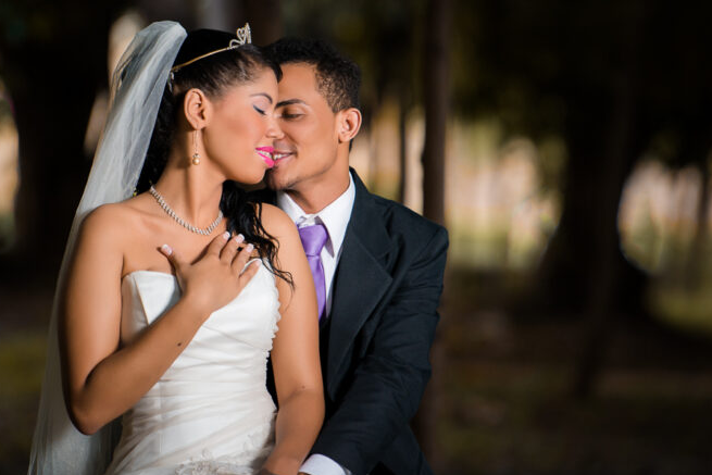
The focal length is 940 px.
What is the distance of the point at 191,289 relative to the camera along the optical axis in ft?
8.31

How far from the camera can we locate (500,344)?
1431 cm

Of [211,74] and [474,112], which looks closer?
[211,74]

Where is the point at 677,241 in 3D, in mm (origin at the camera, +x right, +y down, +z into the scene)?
(8354, 98, 25091)

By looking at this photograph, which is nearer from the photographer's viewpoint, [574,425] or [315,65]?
[315,65]

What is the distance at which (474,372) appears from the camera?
39.6ft

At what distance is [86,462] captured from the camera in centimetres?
289

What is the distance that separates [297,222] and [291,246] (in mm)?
314

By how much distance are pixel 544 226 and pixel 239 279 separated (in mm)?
14545

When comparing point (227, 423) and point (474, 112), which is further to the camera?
point (474, 112)

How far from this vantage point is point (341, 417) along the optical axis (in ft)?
9.38

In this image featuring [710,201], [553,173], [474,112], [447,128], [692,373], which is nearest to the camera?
[447,128]

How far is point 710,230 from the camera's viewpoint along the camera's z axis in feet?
89.2

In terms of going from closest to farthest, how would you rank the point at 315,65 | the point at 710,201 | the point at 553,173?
the point at 315,65 < the point at 553,173 < the point at 710,201

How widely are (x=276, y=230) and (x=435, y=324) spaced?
68 cm

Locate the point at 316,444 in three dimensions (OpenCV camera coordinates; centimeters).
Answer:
(-12, 61, 278)

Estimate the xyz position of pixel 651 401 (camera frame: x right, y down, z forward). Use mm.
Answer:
(3235, 1797, 10638)

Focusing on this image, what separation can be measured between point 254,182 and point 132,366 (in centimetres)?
67

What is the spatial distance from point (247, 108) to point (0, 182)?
29.4 metres

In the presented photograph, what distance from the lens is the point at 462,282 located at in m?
21.5

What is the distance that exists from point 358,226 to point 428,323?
0.40m

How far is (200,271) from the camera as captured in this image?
2585 mm

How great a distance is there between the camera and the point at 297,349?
286 centimetres
